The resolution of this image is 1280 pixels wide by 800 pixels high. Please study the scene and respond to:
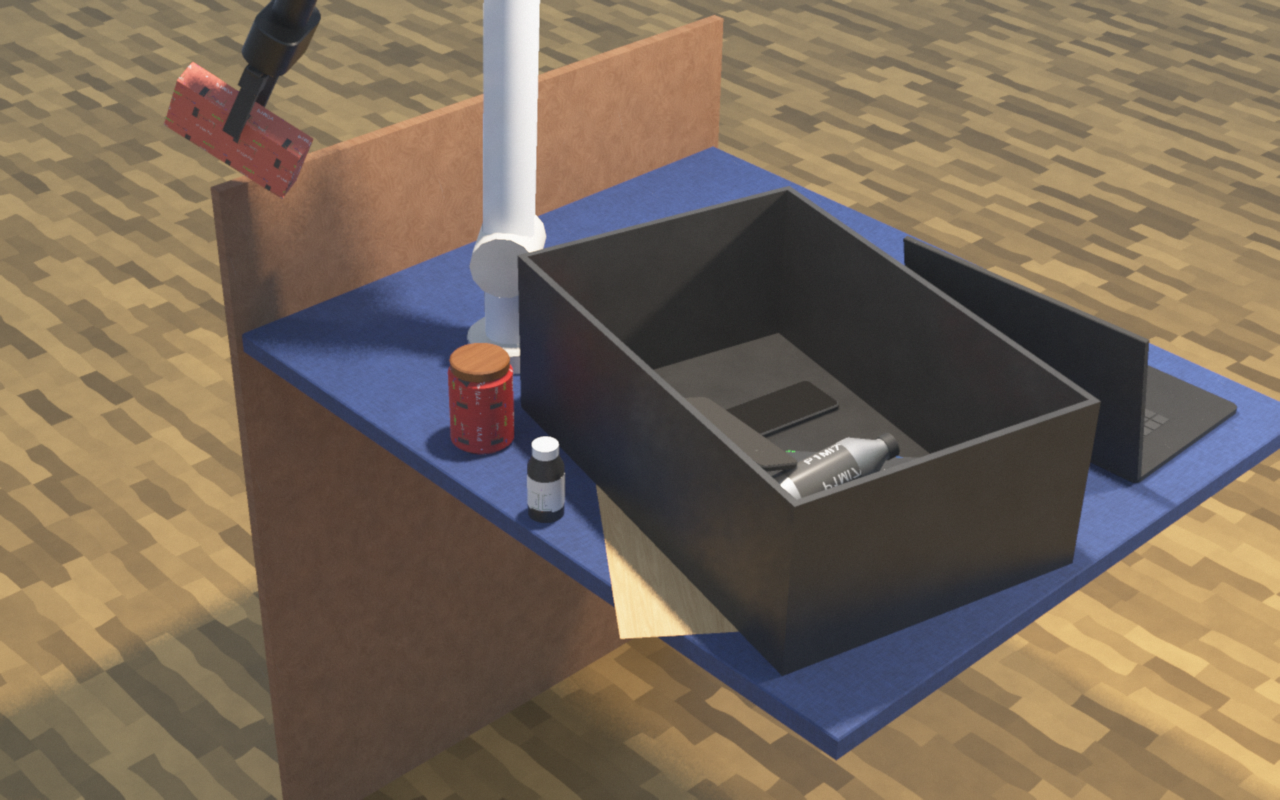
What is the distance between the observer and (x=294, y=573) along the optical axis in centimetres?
283.1

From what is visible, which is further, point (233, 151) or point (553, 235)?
point (553, 235)

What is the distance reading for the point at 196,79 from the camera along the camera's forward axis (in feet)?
7.722

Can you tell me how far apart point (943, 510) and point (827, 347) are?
52.9 cm

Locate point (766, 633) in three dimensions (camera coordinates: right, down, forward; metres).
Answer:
(0.134, 0.247, 2.002)

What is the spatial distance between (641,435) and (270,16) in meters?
0.673

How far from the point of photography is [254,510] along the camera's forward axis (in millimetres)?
2727

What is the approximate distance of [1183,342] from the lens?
4461 mm

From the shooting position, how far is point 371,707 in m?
3.079

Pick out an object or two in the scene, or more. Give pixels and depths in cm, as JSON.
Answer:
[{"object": "box", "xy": [258, 142], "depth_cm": 236.9}, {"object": "phone", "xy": [784, 408], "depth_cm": 241.6}]

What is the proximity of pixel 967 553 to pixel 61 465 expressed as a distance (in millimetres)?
2467

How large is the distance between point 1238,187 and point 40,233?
3182 millimetres

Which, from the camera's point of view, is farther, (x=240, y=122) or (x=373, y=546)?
(x=373, y=546)

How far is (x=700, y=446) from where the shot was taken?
6.631 feet

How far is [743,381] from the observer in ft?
8.152

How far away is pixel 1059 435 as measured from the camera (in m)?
2.042

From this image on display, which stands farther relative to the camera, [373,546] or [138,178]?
[138,178]

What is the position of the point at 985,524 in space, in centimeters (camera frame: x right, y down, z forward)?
(37.4, 13.5, 205.0)
